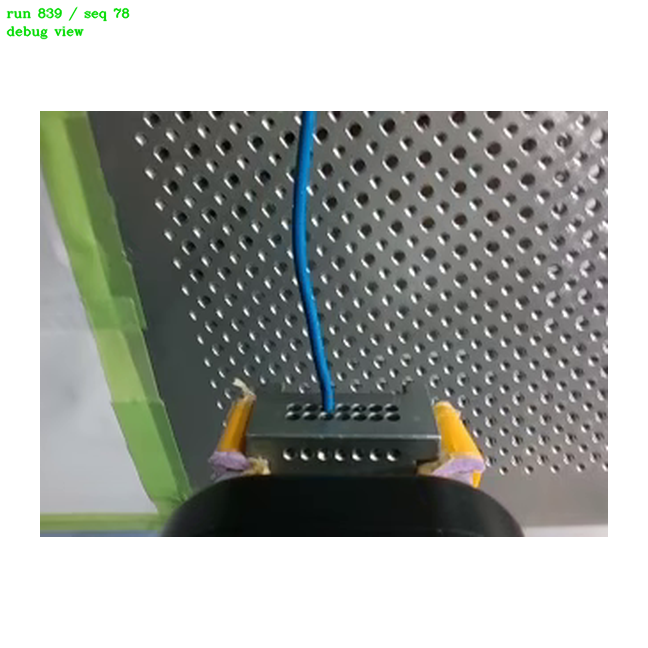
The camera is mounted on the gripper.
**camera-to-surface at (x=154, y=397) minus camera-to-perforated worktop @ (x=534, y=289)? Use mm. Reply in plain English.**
The camera's distance to the surface at (x=154, y=397) is greater than its distance to the perforated worktop @ (x=534, y=289) by 75 mm.

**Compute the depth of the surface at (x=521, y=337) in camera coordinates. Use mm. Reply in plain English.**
Looking through the camera, the surface at (x=521, y=337) is about 375 mm away.

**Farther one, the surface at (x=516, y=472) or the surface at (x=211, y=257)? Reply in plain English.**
Between the surface at (x=516, y=472) and the surface at (x=211, y=257), the more distant from the lens is the surface at (x=516, y=472).

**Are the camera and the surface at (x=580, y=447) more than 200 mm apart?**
Yes

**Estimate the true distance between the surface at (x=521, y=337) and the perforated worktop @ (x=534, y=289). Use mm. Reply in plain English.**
The estimated distance from the perforated worktop @ (x=534, y=289) to the surface at (x=521, y=337) is 36 mm.

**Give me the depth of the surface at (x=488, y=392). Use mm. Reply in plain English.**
The z-distance from the camera to the surface at (x=488, y=392) is 400 mm.

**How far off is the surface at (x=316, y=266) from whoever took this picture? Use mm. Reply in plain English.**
In camera coordinates, the surface at (x=316, y=266) has a depth of 367 mm.

